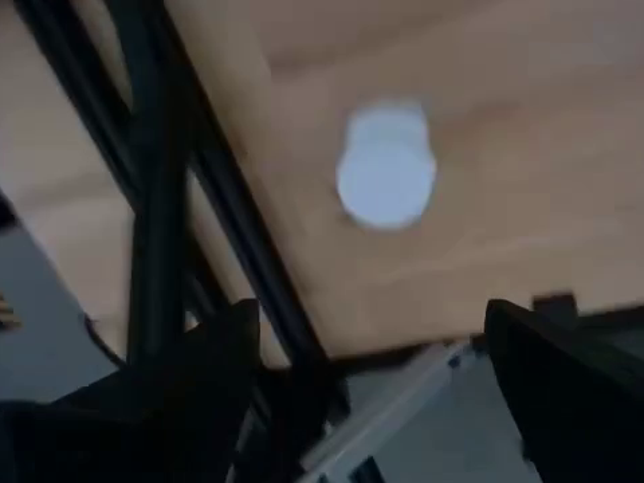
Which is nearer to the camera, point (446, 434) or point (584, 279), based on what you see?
point (584, 279)

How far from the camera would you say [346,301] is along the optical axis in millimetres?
312

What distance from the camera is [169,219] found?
20.8 centimetres

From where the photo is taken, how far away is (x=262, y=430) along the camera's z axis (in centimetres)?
28.1

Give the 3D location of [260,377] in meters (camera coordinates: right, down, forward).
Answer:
(-0.046, 0.103, 0.328)

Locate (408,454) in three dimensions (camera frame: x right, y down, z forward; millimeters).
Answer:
(76, 186, 374)

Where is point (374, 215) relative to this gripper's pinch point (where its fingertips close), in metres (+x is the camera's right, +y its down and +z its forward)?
(0.009, -0.031, 0.076)

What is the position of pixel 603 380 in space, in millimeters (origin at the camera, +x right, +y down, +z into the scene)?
(43, 21, 65)

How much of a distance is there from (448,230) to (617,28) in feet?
0.44

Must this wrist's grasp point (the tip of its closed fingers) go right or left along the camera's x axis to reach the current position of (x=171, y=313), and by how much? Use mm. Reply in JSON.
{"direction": "left", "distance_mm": 80}

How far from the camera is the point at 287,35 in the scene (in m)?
0.24

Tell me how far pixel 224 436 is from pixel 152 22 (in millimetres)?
232

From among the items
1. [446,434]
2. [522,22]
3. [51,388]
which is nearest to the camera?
[522,22]

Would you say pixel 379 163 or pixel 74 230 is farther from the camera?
pixel 74 230

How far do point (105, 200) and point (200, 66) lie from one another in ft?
0.40

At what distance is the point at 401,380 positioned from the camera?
0.30m

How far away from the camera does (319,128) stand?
260mm

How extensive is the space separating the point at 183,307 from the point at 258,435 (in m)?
0.12

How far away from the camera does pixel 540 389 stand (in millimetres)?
81

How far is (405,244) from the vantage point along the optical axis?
0.28m

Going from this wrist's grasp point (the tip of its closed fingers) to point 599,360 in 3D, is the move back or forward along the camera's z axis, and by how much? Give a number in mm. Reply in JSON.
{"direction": "back", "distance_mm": 39}

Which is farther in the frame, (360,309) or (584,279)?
(360,309)

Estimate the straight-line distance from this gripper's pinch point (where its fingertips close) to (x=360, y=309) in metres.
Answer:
0.21

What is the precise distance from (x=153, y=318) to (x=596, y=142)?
0.797 ft

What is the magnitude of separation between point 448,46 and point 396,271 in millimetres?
141

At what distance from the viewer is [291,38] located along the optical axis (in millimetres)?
241

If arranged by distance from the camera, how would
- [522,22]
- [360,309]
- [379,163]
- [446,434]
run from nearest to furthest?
[379,163] < [522,22] < [360,309] < [446,434]
